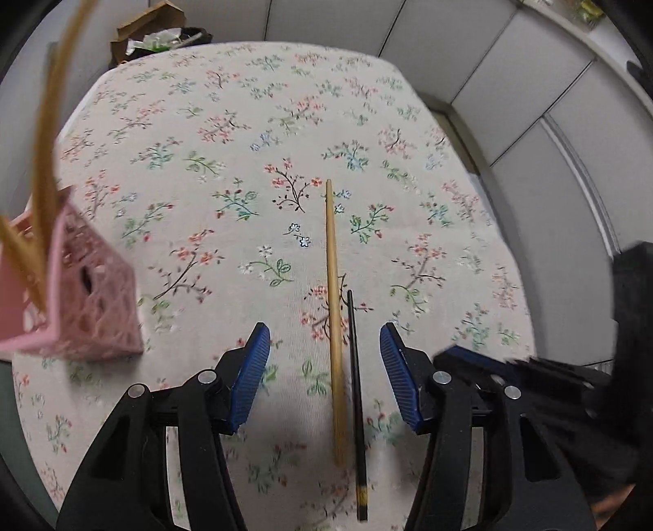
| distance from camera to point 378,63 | 346 millimeters. |
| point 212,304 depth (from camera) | 166 millimeters. |
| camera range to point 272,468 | 133 millimeters. |
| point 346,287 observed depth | 195 millimeters. |
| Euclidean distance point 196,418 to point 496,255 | 315 millimeters. |
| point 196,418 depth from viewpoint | 56 millimeters. |
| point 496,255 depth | 251 millimeters. |
